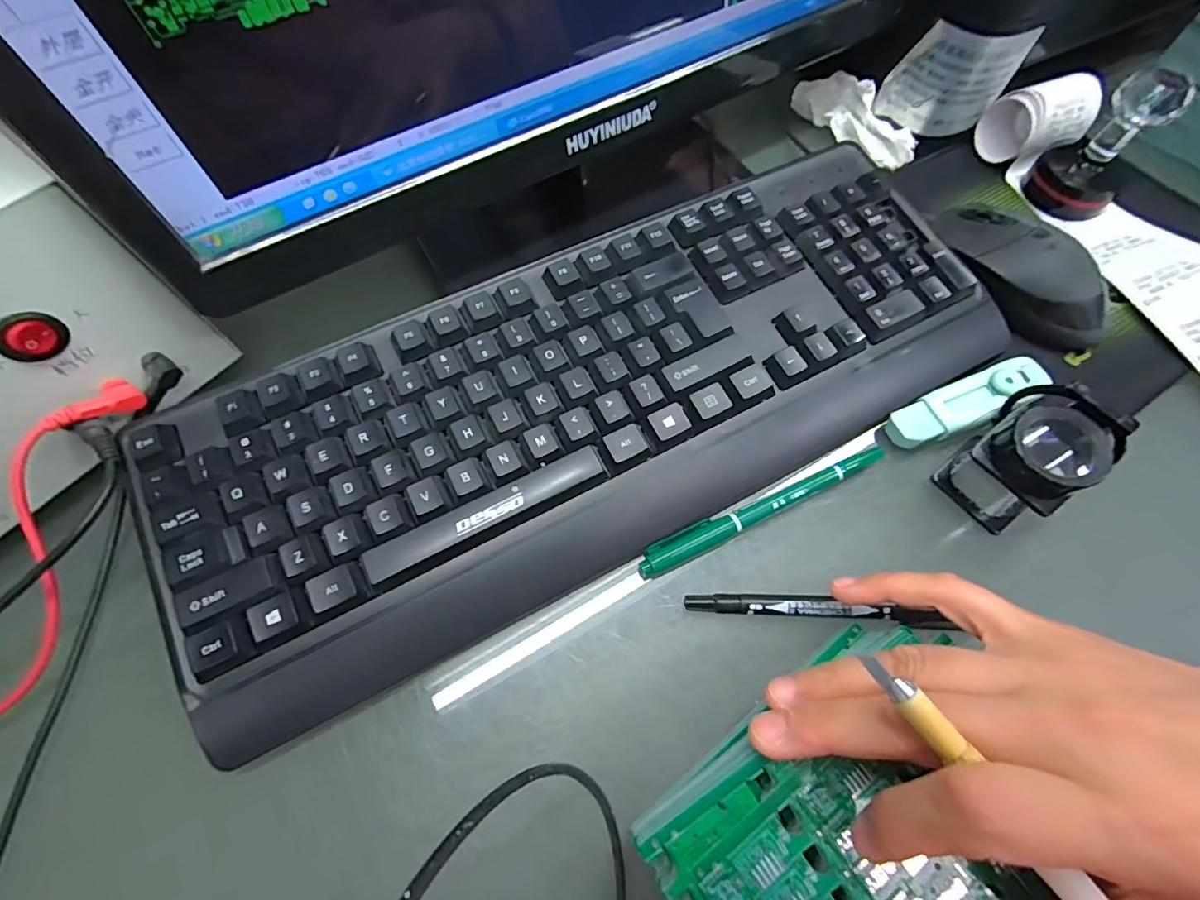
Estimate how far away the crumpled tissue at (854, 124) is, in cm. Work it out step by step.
Edges: (798, 82), (911, 161)
Physical span across the line of sight: about 9.9 cm
Span in pixels = sqrt((911 - 798)^2 + (161 - 82)^2) = 138 px
Focal length: about 510 px
Distance from the camera = focal length * physical span / span in pixels = 510 * 9.9 / 138 = 36.6 cm
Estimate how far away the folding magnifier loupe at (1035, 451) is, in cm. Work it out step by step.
Edges: (1095, 400), (975, 521)
Physical span across the line of sight: about 8.0 cm
Span in pixels = sqrt((1095 - 975)^2 + (521 - 400)^2) = 170 px
Distance from the camera = focal length * physical span / span in pixels = 510 * 8.0 / 170 = 24.0 cm
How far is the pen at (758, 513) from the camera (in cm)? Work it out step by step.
Edges: (638, 570), (881, 449)
Physical span across the line of sight: about 13.6 cm
Span in pixels = sqrt((881 - 638)^2 + (570 - 449)^2) = 271 px
Distance from the camera = focal length * physical span / span in pixels = 510 * 13.6 / 271 = 25.6 cm
